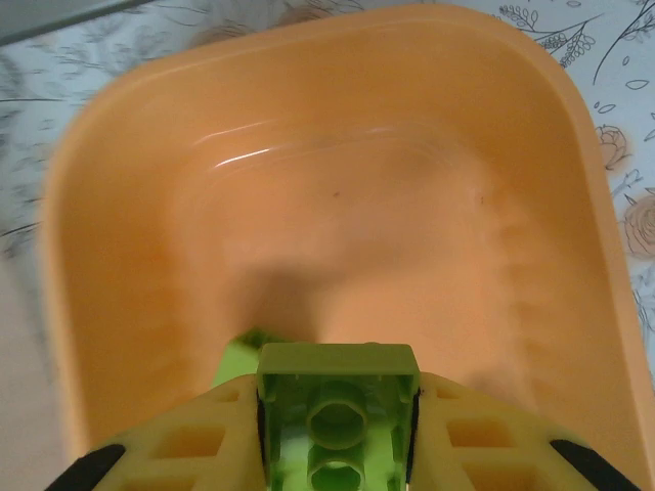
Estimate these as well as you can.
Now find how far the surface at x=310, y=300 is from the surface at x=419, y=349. ~2.0 in
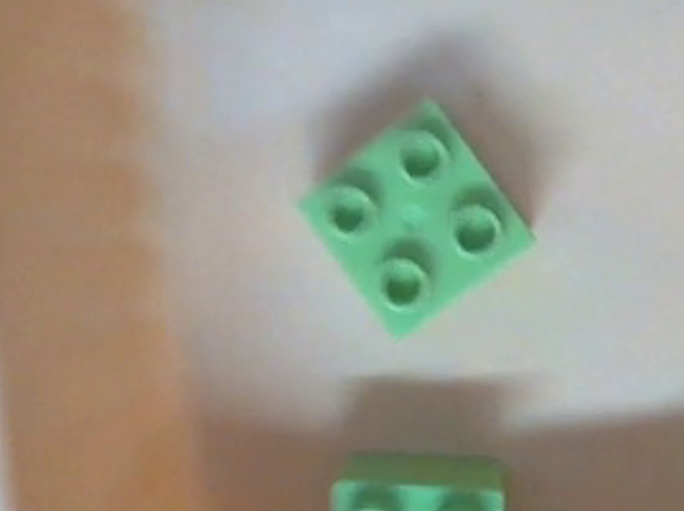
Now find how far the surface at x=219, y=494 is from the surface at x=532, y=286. ~3.1 in
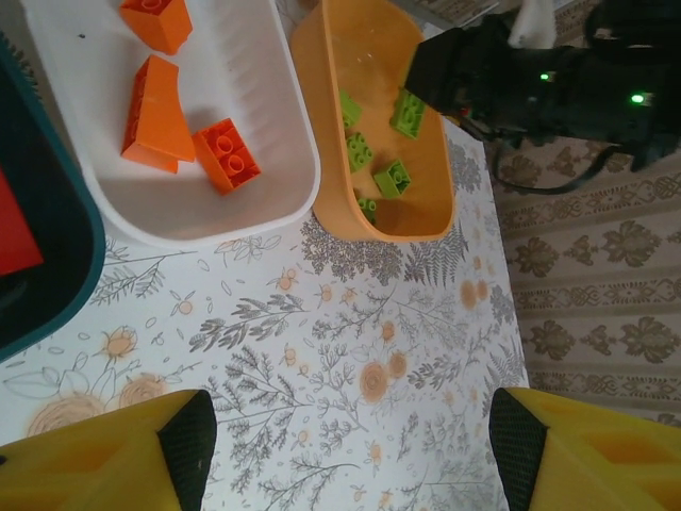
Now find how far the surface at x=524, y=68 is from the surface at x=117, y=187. ~11.2 in
